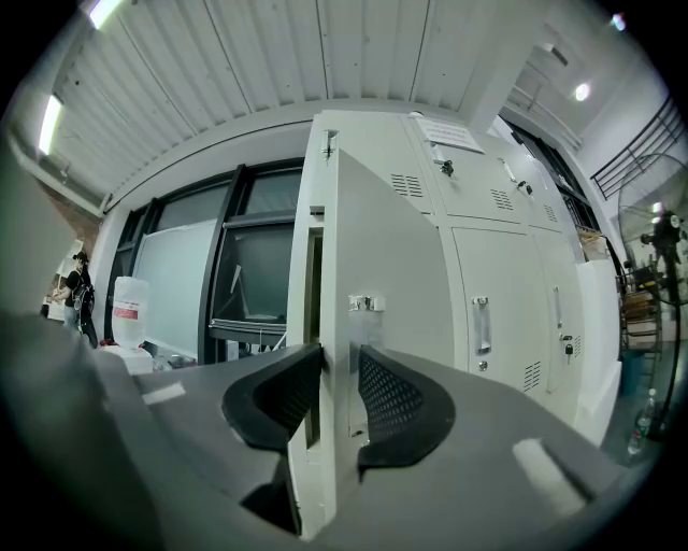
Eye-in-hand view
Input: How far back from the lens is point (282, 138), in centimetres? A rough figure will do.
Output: Around 113cm.
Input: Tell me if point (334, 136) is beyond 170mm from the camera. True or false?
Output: True
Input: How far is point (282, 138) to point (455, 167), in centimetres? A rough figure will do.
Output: About 144cm apart.
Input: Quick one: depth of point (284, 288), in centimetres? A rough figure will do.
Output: Close to 120cm.
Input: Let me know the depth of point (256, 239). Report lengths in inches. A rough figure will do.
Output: It's 48in away.
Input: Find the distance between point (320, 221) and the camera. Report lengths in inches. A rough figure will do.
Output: Estimated at 12in.
